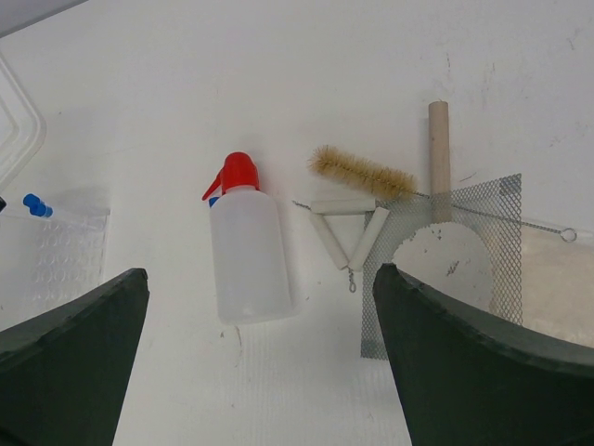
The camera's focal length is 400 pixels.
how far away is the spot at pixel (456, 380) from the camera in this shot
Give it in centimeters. About 9.0 centimeters from the camera.
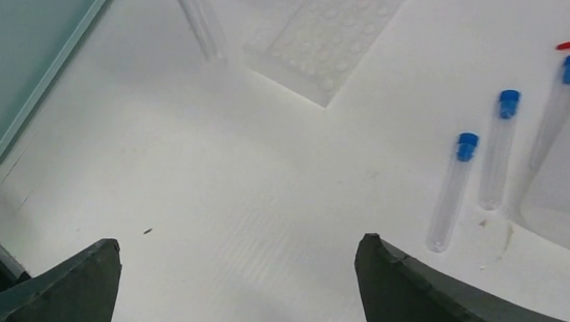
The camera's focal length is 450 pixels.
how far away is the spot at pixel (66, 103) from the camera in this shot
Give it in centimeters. About 43.7 centimeters from the camera.
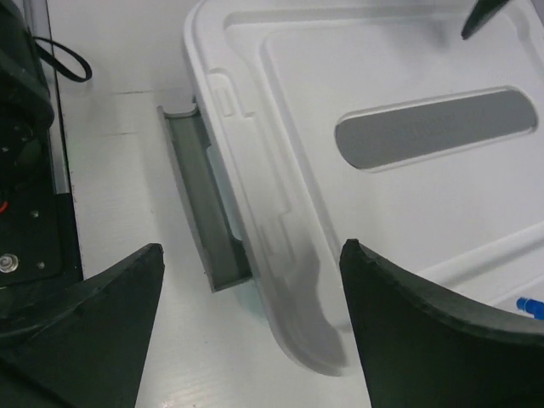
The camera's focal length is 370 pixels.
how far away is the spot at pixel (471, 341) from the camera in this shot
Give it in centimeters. About 6.3 centimeters from the camera.
